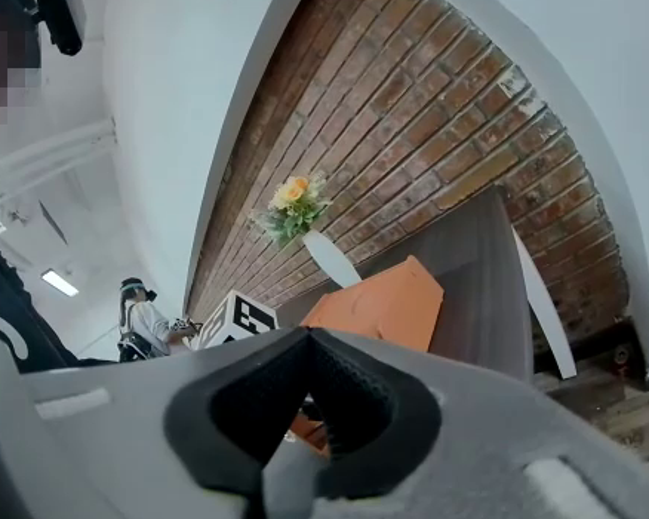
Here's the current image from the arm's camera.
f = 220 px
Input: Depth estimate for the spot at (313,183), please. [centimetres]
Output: 54.0cm
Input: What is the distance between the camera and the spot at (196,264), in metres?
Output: 1.780m
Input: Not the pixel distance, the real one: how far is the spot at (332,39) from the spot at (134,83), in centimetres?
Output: 118.8cm
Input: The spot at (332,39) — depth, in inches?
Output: 15.9in
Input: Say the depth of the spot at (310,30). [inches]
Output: 16.0in
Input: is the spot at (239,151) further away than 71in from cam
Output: no
